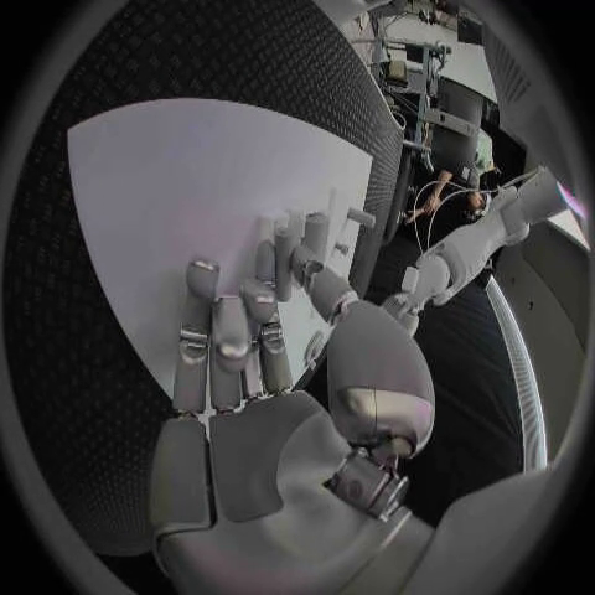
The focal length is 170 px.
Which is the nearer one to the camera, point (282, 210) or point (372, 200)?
point (282, 210)

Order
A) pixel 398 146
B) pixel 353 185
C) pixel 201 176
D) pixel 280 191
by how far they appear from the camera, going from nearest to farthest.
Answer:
pixel 201 176, pixel 280 191, pixel 353 185, pixel 398 146

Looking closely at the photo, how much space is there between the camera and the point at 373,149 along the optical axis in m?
0.256

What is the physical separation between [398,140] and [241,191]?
588mm

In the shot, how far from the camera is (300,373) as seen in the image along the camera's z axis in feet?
1.188

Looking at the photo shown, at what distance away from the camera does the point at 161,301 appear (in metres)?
0.085

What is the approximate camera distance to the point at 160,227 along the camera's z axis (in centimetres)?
7.0

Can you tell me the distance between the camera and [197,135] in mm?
65

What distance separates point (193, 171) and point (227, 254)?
2.03 inches

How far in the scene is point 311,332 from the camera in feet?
1.035

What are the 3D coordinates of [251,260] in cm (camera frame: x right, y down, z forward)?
(-3.4, -2.3, 13.3)

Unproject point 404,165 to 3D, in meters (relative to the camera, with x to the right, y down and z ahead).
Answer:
(0.882, -0.823, 0.976)

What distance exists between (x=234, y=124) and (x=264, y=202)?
5.2cm

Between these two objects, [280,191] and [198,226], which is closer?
[198,226]

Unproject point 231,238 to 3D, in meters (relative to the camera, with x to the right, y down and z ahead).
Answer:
(-0.044, -0.033, 0.110)

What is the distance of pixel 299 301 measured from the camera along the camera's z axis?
0.736 feet

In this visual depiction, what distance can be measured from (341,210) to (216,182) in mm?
183

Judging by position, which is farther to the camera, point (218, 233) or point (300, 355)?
point (300, 355)

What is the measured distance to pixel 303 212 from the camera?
159 mm

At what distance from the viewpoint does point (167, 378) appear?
0.103 metres

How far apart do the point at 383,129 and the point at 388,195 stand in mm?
262

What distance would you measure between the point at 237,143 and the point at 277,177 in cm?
4.2

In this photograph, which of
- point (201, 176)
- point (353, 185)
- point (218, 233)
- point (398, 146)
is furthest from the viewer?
point (398, 146)
